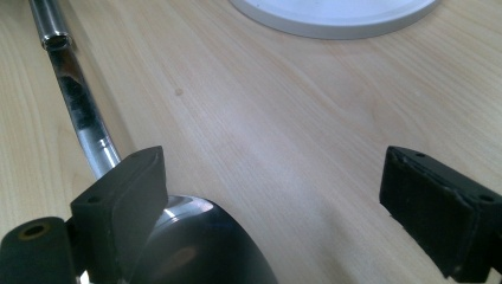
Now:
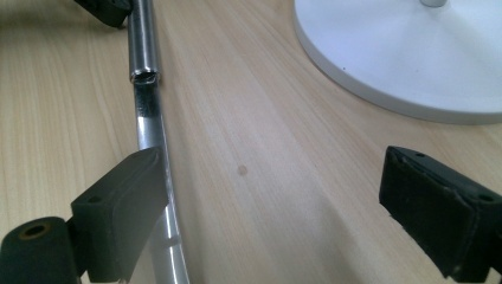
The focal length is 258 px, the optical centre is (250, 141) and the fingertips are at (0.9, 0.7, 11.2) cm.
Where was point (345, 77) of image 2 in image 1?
[260, 13]
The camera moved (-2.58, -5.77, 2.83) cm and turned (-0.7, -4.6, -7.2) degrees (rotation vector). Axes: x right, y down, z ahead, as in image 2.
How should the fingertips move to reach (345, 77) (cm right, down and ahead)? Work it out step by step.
Same point in image 1: (260, 13)
Lens distortion: small
With the camera's turn undone = (260, 13) rotated by (0.7, 4.6, 7.2) degrees = (297, 12)
Shift in y = 12 - 77 = -65 px
Pixels from centre = 12 - 141 = -129 px
Depth = (focal length × move down - pixels from centre × move ahead) / shift = (258 × (-5.77) - (-129) × 2.83) / (-65) = (-1488.66 - (-365.07)) / (-65) = -1123.59 / (-65) = 17.3 cm
Right of the camera = (x - centre x) × depth / focal length = (345 - 250) × 17.3 / 258 = 6.4 cm
Down from the camera = (y - centre y) × depth / focal length = (77 - 141) × 17.3 / 258 = -4.3 cm
Offset = (right, down, depth) - fingertips = (6.4, -4.3, 17.3) - (0.9, 0.7, 11.2) = (5.5, -5.0, 6.1) cm
Between the fingers? no
